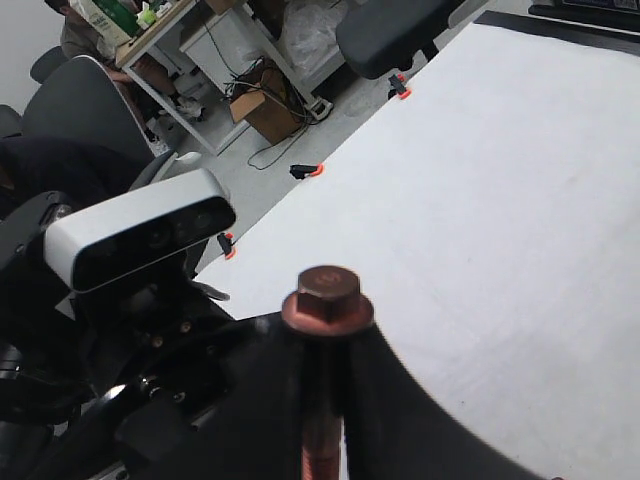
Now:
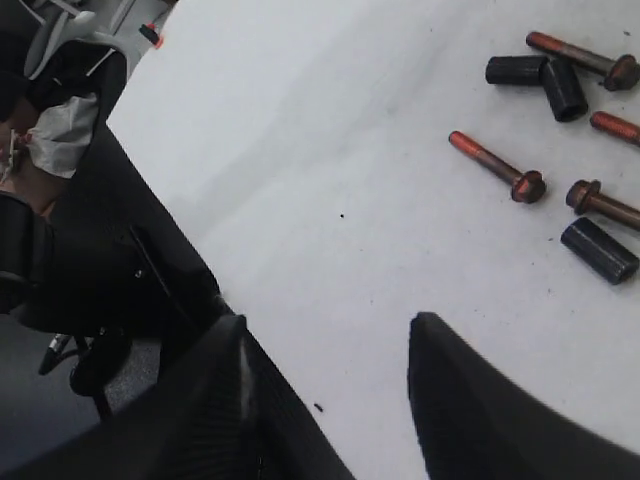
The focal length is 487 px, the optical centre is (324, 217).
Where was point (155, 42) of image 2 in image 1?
[227, 253]
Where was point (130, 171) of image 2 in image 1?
hidden
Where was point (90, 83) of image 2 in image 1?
hidden
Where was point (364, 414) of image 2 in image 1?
out of view
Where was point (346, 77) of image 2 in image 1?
hidden
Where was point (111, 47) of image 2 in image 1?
hidden
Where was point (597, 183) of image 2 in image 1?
out of view
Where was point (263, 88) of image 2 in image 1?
hidden
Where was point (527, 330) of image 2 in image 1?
out of view
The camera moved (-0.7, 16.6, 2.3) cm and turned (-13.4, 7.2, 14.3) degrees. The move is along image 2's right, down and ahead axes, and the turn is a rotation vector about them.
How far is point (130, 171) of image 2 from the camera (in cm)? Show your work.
Same point in image 1: hidden, so can't triangulate
Depth ≈ 59.1 cm
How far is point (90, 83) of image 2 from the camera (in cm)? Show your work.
Same point in image 1: hidden, so can't triangulate
Depth ≈ 148.1 cm
